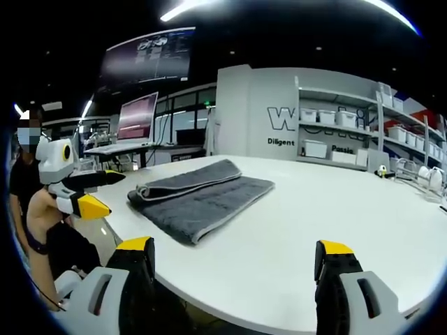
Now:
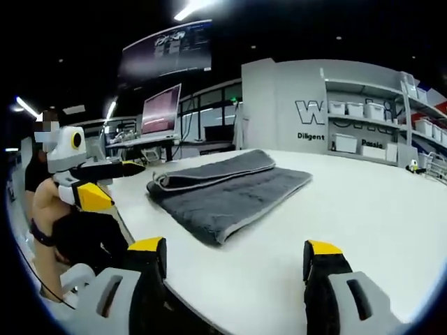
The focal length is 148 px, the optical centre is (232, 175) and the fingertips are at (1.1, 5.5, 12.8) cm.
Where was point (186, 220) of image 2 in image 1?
[166, 225]
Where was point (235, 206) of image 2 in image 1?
[204, 214]
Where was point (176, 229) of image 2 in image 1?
[157, 233]
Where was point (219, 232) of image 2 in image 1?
[193, 234]
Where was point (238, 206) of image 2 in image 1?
[206, 214]
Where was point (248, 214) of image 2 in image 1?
[214, 220]
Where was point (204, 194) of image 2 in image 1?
[179, 202]
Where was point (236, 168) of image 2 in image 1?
[205, 178]
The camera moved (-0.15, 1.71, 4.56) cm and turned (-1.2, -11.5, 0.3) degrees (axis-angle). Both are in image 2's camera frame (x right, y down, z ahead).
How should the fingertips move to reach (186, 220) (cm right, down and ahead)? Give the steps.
Match in image 1: (166, 225)
Lens distortion: too large to triangulate
Depth by eye ~ 18.0 cm
Right of the camera ~ -6.0 cm
Down from the camera ~ 5.9 cm
From the fingertips = (right, down, depth) - fingertips = (-6.0, 5.9, 18.0) - (1.1, 5.5, 12.8) = (-7.1, 0.4, 5.2) cm
Between the fingers? no
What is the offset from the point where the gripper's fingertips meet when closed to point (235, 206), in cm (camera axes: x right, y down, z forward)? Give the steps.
Match in image 1: (204, 214)
Lens distortion: small
Without the rotation = (204, 214) rotated by (1.2, 11.5, -0.3) degrees = (234, 210)
Parallax in y = 210 - 206 = 4 px, too small to triangulate
Depth by eye ~ 20.6 cm
Right of the camera ~ 0.4 cm
Down from the camera ~ 4.5 cm
From the fingertips = (right, down, depth) - fingertips = (0.4, 4.5, 20.6) - (1.1, 5.5, 12.8) = (-0.7, -1.0, 7.8) cm
Between the fingers? no
